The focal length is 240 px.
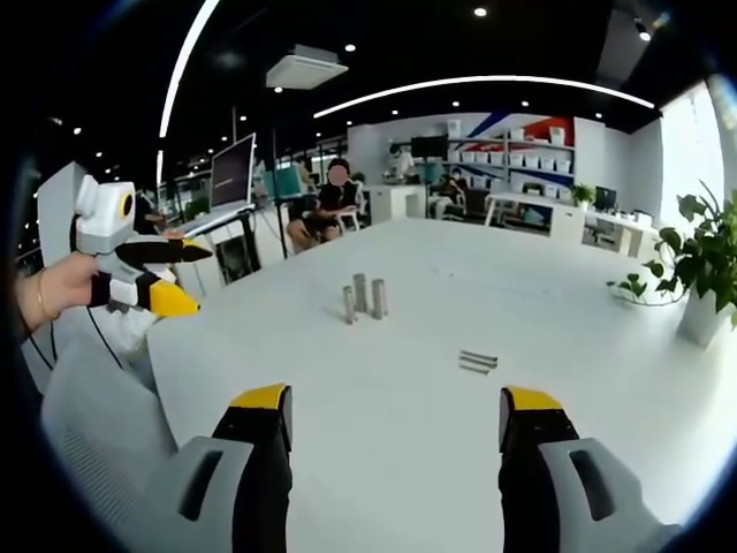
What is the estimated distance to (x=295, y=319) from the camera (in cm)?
40.5

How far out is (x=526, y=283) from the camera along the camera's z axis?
485 mm

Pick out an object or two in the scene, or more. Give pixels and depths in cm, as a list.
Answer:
- metal pins [361,297]: 41.6 cm

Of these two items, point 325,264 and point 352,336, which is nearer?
point 352,336

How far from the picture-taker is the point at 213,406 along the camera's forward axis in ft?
0.723

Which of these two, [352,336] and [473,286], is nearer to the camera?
[352,336]

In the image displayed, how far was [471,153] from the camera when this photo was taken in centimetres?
448.6

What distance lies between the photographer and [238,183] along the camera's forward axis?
0.660m

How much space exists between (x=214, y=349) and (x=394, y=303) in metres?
0.331

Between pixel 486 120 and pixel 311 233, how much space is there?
459.7 centimetres

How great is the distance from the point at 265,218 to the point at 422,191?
2.706 m

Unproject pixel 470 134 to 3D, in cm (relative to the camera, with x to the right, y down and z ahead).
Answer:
(190.7, -325.3, 445.0)

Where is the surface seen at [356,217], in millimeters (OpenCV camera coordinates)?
(-302, -711, 2622)

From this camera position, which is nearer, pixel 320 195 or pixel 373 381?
pixel 373 381

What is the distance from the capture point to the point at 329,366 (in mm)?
301

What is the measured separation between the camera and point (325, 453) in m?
0.187

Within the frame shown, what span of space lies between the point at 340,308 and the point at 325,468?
0.967 ft

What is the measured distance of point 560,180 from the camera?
355.1 cm
